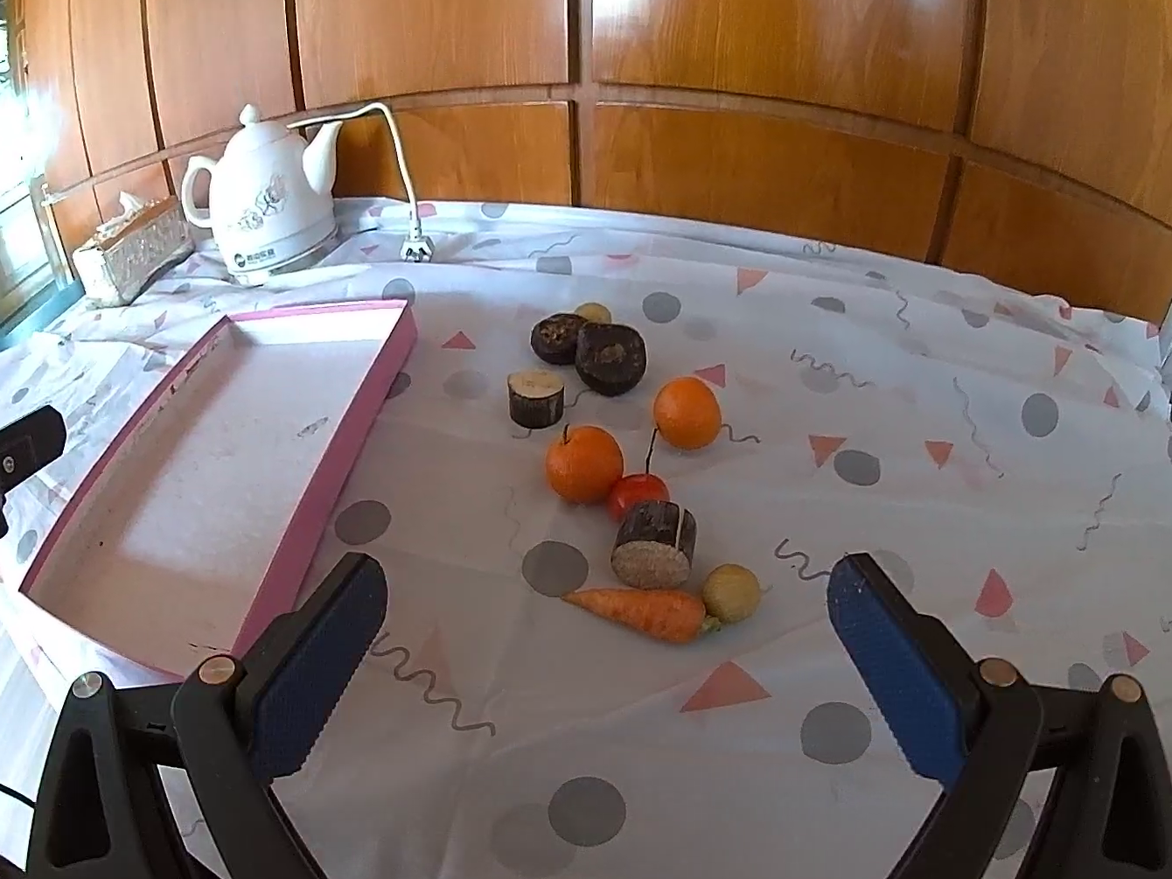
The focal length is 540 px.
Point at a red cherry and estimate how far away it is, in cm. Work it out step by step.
Position in the image: (639, 486)
Endpoints: (606, 505), (662, 481)
Apparent span = √((662 - 606)² + (505 - 481)²) = 61 px
Physical span ≈ 3.0 cm
Depth = focal length × physical span / apparent span = 540 × 3.0 / 61 = 26.6 cm
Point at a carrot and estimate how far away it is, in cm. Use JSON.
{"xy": [673, 617], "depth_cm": 20.5}
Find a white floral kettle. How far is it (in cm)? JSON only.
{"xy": [269, 213], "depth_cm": 46.7}
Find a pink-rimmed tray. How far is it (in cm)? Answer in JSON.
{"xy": [191, 529], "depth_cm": 23.4}
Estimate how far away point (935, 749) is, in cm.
5.6
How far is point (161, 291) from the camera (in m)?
0.513
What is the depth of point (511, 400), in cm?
31.8
